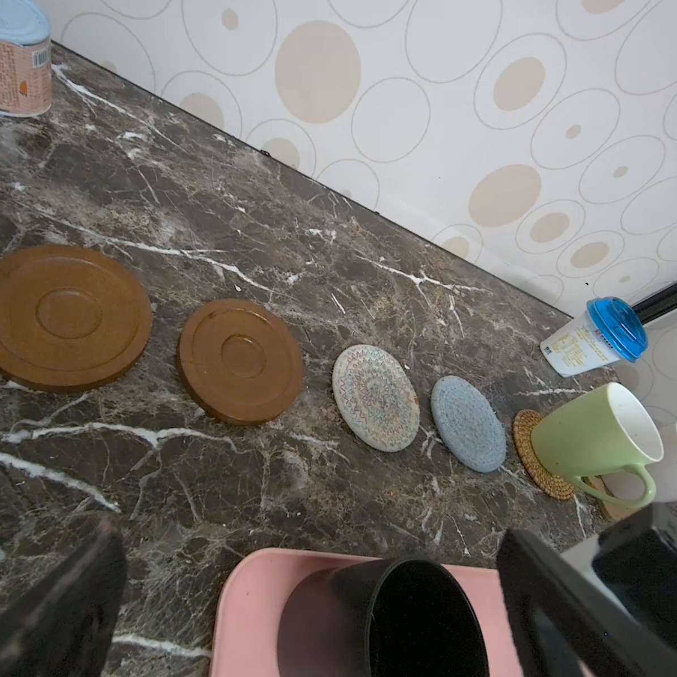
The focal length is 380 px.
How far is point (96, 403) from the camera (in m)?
0.26
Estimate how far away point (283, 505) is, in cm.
28.8
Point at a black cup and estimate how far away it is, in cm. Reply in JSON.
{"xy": [382, 616], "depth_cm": 25.5}
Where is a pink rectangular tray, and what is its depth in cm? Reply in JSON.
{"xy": [262, 581], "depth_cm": 25.2}
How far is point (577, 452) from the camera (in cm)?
42.0
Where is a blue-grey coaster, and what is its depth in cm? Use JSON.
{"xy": [469, 426], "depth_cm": 42.8}
